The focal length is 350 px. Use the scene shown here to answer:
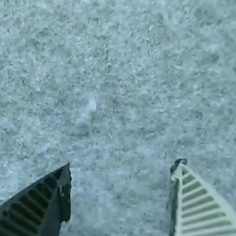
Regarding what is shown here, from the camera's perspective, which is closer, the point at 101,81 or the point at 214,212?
the point at 214,212

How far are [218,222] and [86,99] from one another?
0.220ft

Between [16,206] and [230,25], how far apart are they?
0.098 metres

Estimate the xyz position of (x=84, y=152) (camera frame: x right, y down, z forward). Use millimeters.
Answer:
(-14, 14, 139)

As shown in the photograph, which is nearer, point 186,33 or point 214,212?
point 214,212

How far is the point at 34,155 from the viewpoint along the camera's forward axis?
0.141m

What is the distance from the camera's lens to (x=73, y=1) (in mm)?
137

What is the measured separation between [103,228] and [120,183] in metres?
0.020

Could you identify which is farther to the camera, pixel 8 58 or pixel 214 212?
pixel 8 58

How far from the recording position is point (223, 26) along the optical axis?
13.3 cm

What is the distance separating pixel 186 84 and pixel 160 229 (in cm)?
5.7

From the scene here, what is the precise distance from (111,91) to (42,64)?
0.100 feet

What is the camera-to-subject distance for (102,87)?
0.451 feet

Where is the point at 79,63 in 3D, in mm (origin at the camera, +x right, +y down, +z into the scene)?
(-15, -22, 138)

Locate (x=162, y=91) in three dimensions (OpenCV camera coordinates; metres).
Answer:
(0.017, -0.010, 0.136)

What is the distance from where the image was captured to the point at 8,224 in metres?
0.095

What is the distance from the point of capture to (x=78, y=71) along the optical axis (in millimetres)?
138

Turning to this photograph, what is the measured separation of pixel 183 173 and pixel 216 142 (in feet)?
0.065

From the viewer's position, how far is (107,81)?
13.7 centimetres

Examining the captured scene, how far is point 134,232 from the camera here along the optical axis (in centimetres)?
13.9

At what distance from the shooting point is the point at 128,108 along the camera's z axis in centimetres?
13.7
